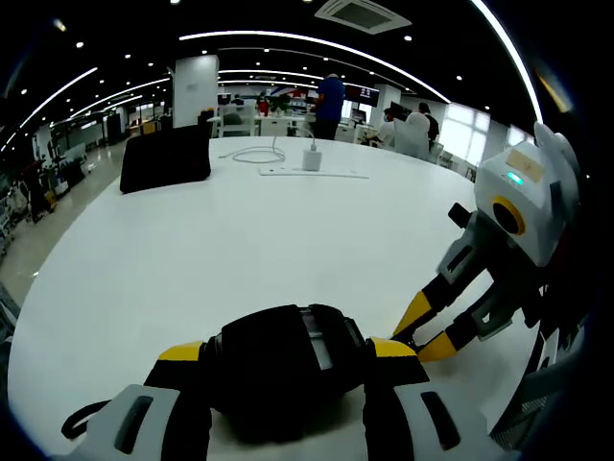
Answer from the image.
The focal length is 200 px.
When you look at this picture and think about how far things are from the camera, which would you say is nearer, the point at <428, 356> or the point at <241, 264>?
=> the point at <428, 356>
When you look at this picture and think about how far things are from the camera, which would you say is nearer, the point at <464, 170> or the point at <402, 125>?
=> the point at <402, 125>
When you look at this picture and think about how far things are from the camera, which would you say is nearer, the point at <307, 160> or the point at <250, 123>?
=> the point at <307, 160>
What depth does the camera see the point at <271, 125> at (cm)? Round it. Say it as you would aloud.
=> two hundred sixty-eight centimetres
